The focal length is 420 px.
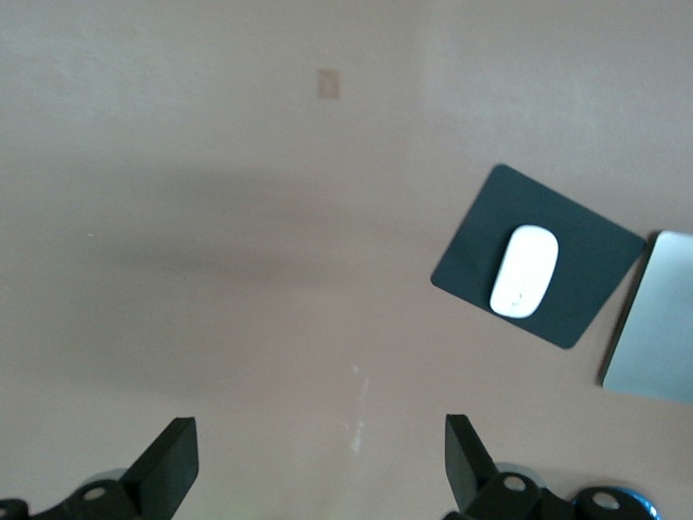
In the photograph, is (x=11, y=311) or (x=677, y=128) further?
(x=11, y=311)

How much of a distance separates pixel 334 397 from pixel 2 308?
46.0 cm

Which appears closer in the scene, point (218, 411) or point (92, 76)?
point (92, 76)

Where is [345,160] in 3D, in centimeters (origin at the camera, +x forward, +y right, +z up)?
(47.9, -0.4, 11.8)

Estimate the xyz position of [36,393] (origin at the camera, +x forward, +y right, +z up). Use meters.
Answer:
(0.594, -0.448, -0.184)

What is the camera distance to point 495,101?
0.453 m

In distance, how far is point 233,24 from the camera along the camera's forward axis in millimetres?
444

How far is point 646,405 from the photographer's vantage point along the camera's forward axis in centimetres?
54.9

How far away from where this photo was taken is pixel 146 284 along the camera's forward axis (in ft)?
1.759

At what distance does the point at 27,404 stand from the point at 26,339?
107mm

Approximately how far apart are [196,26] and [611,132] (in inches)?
18.30

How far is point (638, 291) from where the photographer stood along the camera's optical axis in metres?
0.497

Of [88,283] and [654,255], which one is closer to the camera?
[654,255]

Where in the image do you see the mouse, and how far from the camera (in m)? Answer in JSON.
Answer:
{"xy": [525, 271], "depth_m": 0.478}

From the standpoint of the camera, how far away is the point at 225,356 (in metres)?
0.560

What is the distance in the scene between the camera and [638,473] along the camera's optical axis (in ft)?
1.899

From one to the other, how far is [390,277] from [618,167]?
28.6 centimetres

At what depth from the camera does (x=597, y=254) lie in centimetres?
49.6
